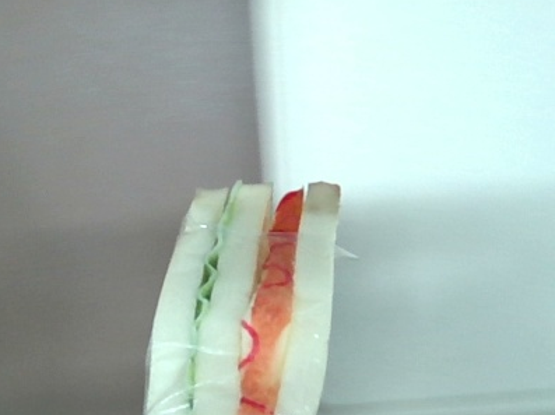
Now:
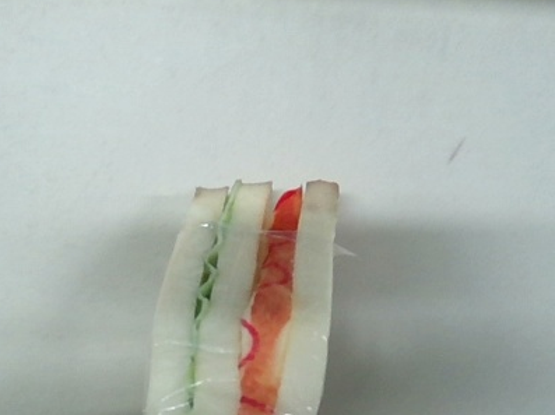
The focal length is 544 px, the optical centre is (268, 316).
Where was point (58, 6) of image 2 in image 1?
out of view
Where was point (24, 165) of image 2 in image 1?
[421, 82]
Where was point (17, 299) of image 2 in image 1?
[406, 184]
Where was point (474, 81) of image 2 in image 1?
out of view
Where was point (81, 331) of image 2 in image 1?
[449, 205]
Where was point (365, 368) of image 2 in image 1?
out of view
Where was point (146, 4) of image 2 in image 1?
out of view
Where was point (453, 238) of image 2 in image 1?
out of view
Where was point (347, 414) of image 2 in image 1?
out of view
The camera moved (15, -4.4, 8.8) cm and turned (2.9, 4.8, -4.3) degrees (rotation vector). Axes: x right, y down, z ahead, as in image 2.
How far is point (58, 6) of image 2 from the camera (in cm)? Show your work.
Same point in image 1: out of view, so can't triangulate
Depth ≈ 18.2 cm
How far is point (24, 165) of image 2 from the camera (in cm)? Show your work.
Same point in image 1: (421, 82)
Lens distortion: small
Corrected for the turn = (421, 82) rotated by (-2.9, -4.8, 4.3) degrees = (386, 128)
Parallax in x = 386 − 24 = 362 px
Pixels from centre = 386 − 268 = 118 px
Depth = (focal length × move right − pixels from centre × move ahead) / parallax = (544 × 15 − 118 × 8.8) / 362 = (8160 − 1038.4) / 362 = 7121.6 / 362 = 19.7 cm
